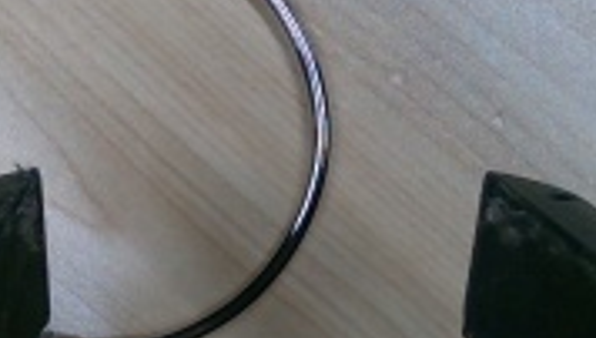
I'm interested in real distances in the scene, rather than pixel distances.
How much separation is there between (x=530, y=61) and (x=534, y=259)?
6.6cm

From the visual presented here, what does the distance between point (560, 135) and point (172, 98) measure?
0.241 feet

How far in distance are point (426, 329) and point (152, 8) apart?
8.2 centimetres

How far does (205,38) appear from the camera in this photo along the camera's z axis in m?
0.137

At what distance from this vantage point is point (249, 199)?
0.460 ft

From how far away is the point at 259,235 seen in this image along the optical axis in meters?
0.141

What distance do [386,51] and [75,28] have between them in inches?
2.30

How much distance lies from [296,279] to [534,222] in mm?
64

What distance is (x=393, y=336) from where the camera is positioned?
0.146 meters

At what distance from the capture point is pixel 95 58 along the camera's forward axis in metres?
0.135

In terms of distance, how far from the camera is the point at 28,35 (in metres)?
0.133

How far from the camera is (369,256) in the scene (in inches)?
5.66

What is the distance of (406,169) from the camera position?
14.3cm

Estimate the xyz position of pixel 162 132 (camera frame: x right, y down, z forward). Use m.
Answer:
(-0.026, -0.007, 0.137)

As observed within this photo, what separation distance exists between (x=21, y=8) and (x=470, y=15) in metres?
0.084

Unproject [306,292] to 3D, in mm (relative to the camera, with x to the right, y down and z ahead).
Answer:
(1, 24, 143)

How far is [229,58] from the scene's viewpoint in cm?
13.7

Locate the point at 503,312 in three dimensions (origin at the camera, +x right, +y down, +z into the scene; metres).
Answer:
(0.024, 0.017, 0.091)
